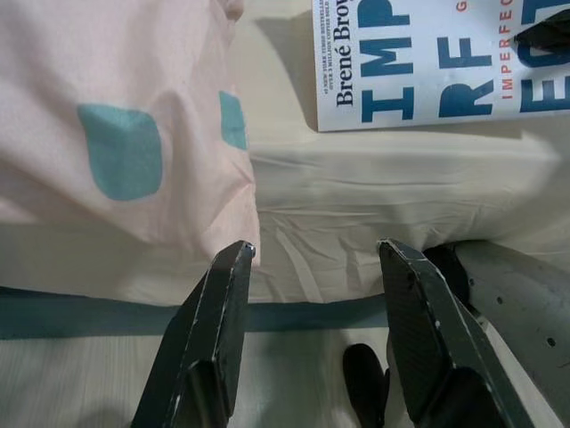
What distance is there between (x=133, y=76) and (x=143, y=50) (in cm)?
1.4

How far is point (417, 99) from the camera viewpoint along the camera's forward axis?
0.279 meters

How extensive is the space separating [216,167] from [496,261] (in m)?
0.303

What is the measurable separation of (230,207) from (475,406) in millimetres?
132

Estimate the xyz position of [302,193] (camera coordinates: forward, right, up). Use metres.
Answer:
(0.283, 0.008, 0.013)

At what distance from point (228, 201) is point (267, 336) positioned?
0.486 meters

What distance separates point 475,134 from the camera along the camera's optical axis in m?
0.295

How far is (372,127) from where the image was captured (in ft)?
0.908

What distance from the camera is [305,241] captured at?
32.6 cm

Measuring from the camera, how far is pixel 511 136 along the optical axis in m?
0.301

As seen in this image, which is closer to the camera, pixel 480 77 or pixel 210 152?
pixel 210 152

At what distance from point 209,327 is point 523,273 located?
0.347 meters

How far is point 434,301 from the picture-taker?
0.260 ft

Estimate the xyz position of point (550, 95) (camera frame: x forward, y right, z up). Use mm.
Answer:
(280, 196, 88)

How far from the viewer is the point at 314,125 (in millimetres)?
271

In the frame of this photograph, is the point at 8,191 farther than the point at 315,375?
No

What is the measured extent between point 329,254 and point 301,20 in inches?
7.99

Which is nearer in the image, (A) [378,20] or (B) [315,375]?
(A) [378,20]

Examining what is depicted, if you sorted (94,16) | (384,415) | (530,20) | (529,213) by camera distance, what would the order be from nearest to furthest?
(94,16)
(530,20)
(529,213)
(384,415)

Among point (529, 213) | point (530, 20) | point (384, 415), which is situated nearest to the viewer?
point (530, 20)

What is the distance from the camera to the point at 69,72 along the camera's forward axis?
146mm

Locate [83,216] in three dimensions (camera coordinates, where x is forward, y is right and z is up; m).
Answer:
(0.173, -0.099, -0.002)

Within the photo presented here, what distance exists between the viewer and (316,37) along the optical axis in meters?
0.279
